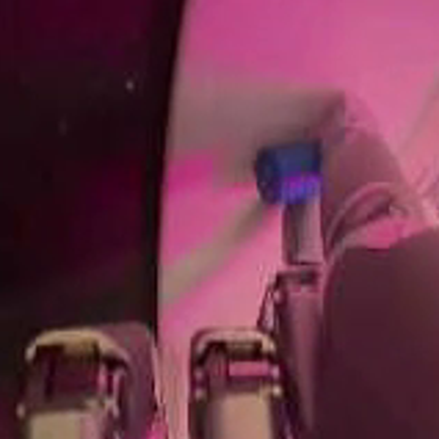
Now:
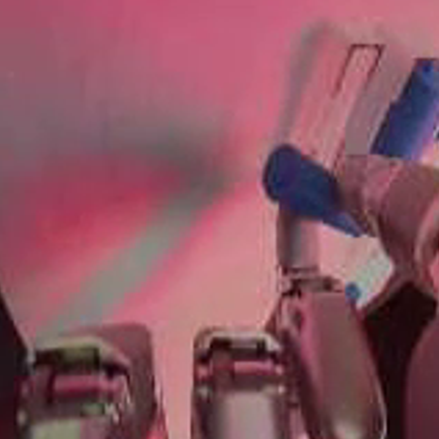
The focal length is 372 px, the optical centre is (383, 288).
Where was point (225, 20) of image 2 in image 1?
[390, 53]
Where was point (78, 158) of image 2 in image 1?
[255, 141]
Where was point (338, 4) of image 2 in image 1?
out of view
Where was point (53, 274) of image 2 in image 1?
[199, 240]
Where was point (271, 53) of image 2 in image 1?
[412, 86]
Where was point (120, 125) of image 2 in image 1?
[295, 121]
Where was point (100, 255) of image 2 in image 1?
[241, 231]
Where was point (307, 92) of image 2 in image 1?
[425, 121]
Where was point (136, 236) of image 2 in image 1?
[272, 219]
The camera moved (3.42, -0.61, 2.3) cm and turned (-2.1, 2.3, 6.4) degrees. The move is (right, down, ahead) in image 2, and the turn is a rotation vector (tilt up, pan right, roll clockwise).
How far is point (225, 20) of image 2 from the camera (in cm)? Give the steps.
Same point in image 1: (390, 53)
Lens distortion: too large to triangulate
Estimated depth ≈ 8.6 cm
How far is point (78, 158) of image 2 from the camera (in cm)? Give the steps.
Same point in image 1: (255, 141)
Lens distortion: too large to triangulate
Estimated depth ≈ 7.5 cm
